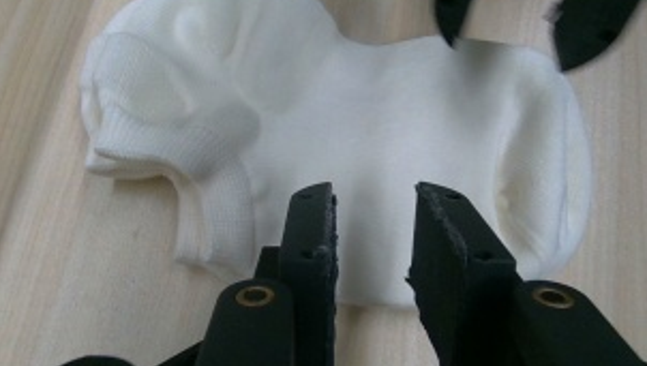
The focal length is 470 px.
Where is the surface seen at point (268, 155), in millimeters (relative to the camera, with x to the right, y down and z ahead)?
(-17, -9, 149)

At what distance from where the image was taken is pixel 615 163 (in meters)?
0.15

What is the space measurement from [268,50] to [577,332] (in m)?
0.13

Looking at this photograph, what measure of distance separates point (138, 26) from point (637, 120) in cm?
17.2

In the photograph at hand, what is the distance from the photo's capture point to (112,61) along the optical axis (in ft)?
0.46

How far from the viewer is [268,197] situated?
14.5cm

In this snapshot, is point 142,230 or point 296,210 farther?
point 142,230

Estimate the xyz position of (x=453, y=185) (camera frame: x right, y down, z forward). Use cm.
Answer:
(3.9, 0.1, 13.9)

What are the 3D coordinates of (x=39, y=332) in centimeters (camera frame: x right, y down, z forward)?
(-8.0, 4.2, 13.1)

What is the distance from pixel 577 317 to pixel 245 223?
99mm

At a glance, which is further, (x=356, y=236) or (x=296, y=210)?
(x=356, y=236)

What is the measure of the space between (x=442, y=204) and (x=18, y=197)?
12.7 cm

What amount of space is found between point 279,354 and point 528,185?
4.49 inches

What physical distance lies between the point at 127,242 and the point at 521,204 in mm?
122

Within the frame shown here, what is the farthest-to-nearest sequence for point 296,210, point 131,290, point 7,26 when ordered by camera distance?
point 7,26, point 131,290, point 296,210

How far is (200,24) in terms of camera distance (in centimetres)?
16.0

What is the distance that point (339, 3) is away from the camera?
16.5 cm

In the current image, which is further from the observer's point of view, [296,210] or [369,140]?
[369,140]

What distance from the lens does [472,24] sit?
165 millimetres

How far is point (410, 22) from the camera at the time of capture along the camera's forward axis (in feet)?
0.54

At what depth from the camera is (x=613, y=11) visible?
9.8cm

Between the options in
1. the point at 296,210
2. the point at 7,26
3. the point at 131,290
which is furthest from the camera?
the point at 7,26

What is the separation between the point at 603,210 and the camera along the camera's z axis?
0.15 meters
